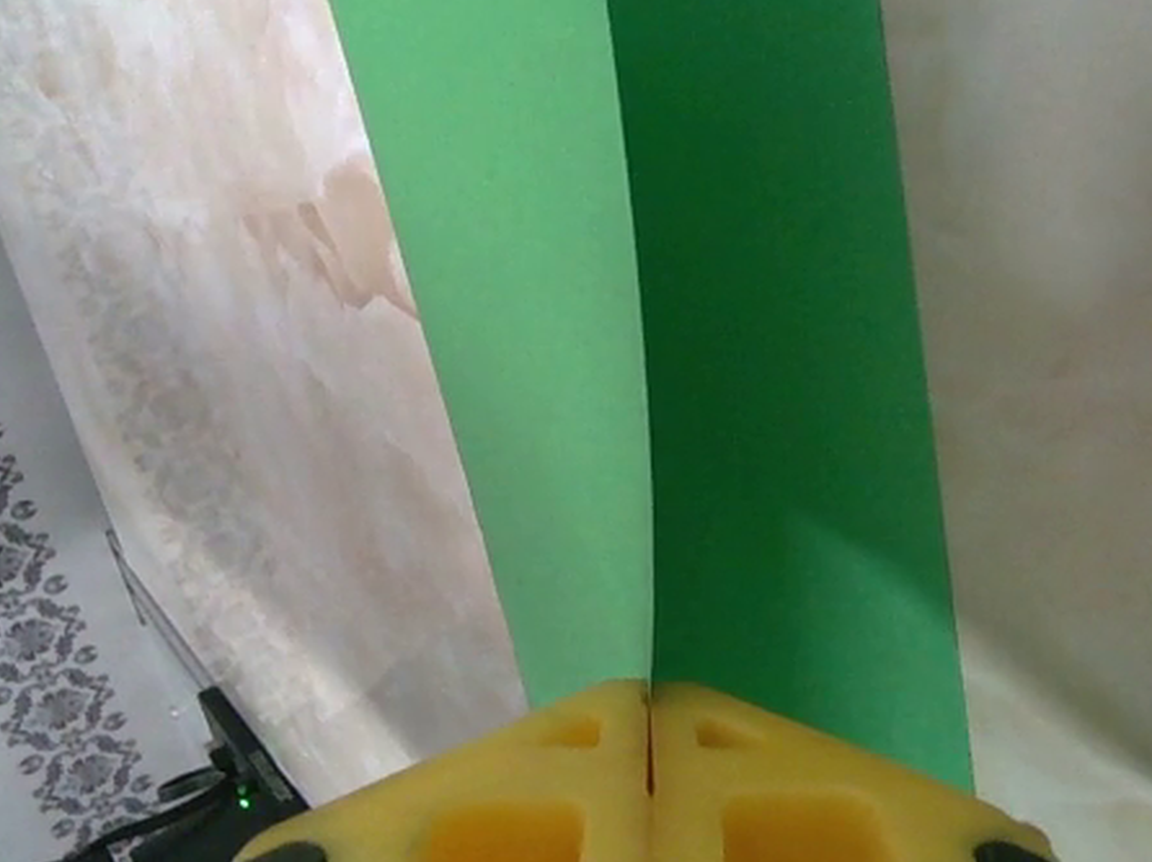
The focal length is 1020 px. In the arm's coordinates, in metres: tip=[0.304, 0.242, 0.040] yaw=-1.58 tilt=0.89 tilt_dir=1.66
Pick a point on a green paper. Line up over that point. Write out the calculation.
Green paper: at (802, 561)
Where the gripper would land: (844, 600)
Gap right in the picture: about -0.006 m
Gap up in the picture: about 0.001 m
Picture right, in the arm's axes = (cos(yaw), sin(yaw)) = (cos(-1.58), sin(-1.58)) = (-0.009, -1.000)
Picture up, in the arm's axes = (-sin(yaw), cos(yaw)) = (1.000, -0.009)
Move = gap right * picture right + gap up * picture up = -0.006 * (-0.009, -1.000) + 0.001 * (1.000, -0.009) = (0.001, 0.006) m
Goal = tip + move = (0.304, 0.242) + (0.001, 0.006) = (0.305, 0.248) m
Distance to move = sqrt(0.001^2 + 0.006^2) = 0.006 m
Lined up before the move (within 0.02 m)? 0.006 < 0.02, so yes
